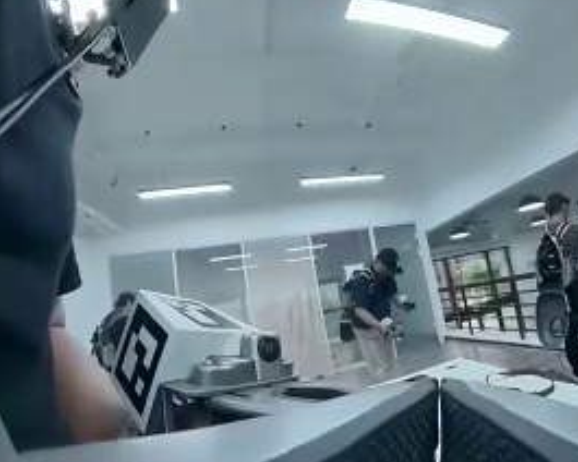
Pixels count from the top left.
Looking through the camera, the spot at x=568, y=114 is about 2331 millimeters away.
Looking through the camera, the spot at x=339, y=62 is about 3293 millimeters away.
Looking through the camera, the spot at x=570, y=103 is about 2287 millimeters away.
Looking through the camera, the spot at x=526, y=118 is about 2934 millimeters away.
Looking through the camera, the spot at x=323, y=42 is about 3049 millimeters away.
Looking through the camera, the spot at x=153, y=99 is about 3868 millimeters away.
